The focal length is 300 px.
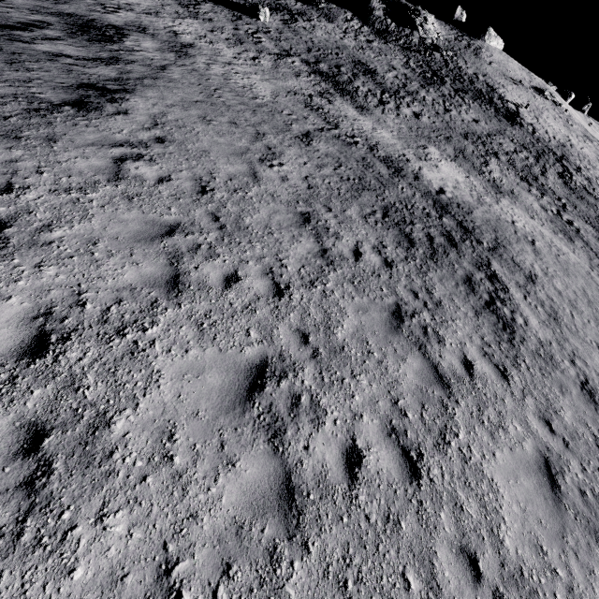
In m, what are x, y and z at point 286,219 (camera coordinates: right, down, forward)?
(-0.38, -2.38, 8.90)

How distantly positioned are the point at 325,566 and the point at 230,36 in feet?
103

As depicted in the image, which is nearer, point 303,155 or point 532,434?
point 532,434

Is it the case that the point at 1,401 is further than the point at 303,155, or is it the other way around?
the point at 303,155

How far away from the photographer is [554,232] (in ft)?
56.9

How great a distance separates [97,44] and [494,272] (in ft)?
65.8

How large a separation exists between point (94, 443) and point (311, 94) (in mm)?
22695

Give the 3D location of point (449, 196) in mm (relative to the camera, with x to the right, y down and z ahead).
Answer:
(7696, -5298, 15344)

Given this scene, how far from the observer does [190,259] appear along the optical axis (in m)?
6.43

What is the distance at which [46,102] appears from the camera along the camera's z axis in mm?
8867

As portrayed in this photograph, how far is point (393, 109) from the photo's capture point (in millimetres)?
23719

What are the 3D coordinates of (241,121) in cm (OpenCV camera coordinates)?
(-252, -769, 1292)

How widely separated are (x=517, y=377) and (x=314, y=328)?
5.40 metres

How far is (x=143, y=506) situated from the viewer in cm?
336

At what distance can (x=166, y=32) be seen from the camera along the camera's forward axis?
19109 millimetres

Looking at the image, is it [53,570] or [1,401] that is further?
[1,401]

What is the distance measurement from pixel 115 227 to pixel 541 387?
35.1 feet

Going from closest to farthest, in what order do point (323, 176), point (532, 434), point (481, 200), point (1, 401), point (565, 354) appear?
point (1, 401) → point (532, 434) → point (565, 354) → point (323, 176) → point (481, 200)

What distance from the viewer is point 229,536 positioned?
3434 millimetres

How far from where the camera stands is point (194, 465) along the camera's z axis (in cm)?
380

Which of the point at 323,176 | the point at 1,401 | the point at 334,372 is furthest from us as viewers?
the point at 323,176

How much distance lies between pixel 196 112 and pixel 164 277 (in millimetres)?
9506

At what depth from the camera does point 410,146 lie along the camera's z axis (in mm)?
19531
